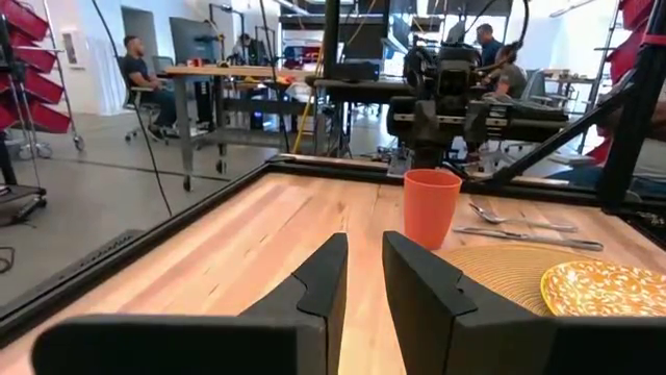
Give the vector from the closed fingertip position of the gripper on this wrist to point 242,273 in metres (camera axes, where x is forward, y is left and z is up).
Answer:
(0.304, 0.124, -0.082)

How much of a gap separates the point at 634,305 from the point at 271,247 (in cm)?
43.6

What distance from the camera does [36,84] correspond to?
3.47 meters

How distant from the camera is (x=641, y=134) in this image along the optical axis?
0.62 meters

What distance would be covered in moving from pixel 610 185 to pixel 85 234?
264.4 centimetres

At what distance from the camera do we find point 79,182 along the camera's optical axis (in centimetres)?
302.2

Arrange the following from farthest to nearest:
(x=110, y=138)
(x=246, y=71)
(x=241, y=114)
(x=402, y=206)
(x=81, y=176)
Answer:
1. (x=110, y=138)
2. (x=241, y=114)
3. (x=81, y=176)
4. (x=246, y=71)
5. (x=402, y=206)

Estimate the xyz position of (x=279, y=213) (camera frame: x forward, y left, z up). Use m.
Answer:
(0.589, 0.098, -0.039)

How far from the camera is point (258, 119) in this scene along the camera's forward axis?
385.9cm

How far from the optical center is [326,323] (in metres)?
0.06

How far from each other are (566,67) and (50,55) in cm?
626.6

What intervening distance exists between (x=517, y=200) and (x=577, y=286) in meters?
0.33

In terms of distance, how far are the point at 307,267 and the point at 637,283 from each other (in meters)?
0.50

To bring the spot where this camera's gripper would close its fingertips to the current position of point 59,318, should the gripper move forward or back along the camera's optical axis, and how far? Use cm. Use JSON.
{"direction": "forward", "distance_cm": 21.9}

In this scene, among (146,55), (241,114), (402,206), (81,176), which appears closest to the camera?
(402,206)

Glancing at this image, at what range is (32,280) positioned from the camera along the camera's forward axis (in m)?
1.68

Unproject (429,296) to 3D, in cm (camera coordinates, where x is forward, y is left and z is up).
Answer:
(6.8, -1.9, -2.1)

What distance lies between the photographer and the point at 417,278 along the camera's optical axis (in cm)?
7.3

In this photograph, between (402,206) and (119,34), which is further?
(119,34)

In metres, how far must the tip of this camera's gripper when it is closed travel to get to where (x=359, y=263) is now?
0.34

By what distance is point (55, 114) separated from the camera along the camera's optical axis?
3639 millimetres

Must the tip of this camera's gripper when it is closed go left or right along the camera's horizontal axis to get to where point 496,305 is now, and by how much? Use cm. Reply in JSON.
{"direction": "right", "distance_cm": 1.9}

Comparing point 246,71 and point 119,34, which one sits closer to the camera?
point 246,71

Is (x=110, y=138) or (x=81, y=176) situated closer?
(x=81, y=176)

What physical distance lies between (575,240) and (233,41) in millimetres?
5378

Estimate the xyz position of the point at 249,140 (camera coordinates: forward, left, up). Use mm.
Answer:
(3220, 826, 485)

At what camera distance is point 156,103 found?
4.73 metres
